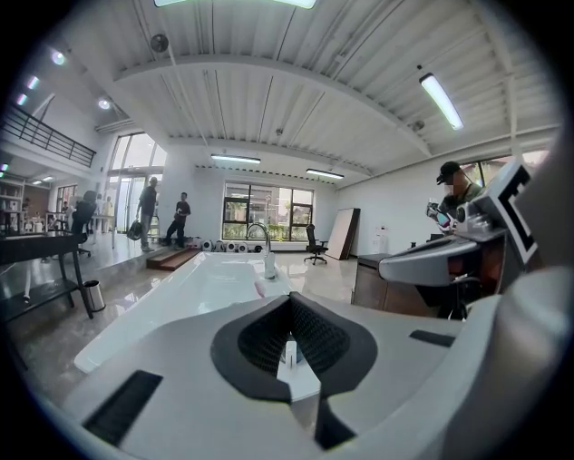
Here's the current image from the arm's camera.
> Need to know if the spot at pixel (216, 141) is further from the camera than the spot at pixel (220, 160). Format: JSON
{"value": false}
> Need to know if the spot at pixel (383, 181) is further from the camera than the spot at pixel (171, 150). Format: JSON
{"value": true}
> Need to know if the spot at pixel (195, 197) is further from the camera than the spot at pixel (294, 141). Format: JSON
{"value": true}
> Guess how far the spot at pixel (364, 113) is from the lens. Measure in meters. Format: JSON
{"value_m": 1.55}
